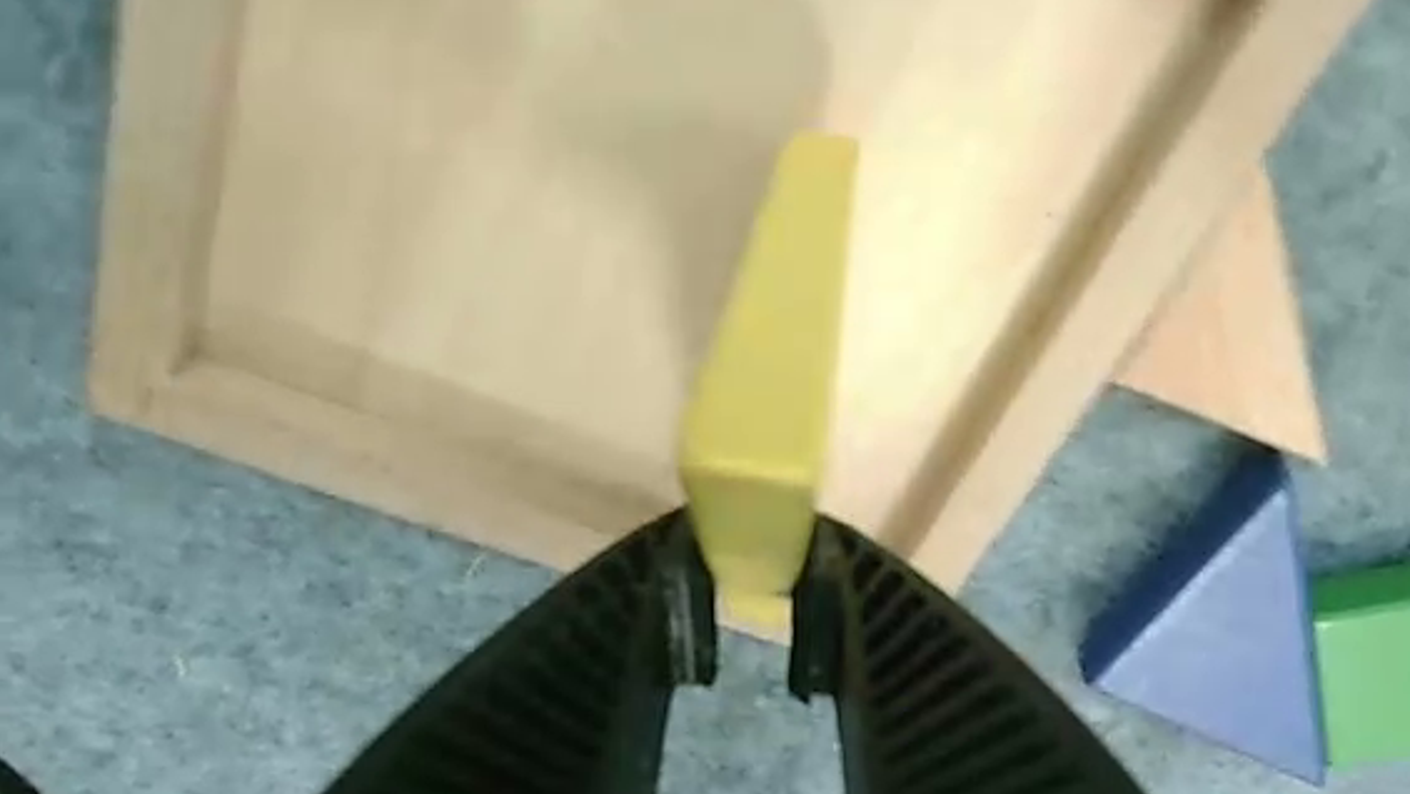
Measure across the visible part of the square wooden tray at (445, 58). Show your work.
True size: about 13.3 cm
Edge pixels: (113, 112), (1264, 179)
Size in pixels = sqrt((1264 - 113)^2 + (179 - 112)^2) = 1153 px
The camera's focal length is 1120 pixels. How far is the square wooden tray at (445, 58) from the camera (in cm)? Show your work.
Distance = focal length * true size / size in pixels = 1120 * 13.3 / 1153 = 12.9 cm
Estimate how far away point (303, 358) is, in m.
0.155
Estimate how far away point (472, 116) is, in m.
0.136
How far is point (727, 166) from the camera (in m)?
0.140
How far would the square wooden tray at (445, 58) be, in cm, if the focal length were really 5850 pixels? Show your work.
Distance = focal length * true size / size in pixels = 5850 * 13.3 / 1153 = 67.5 cm
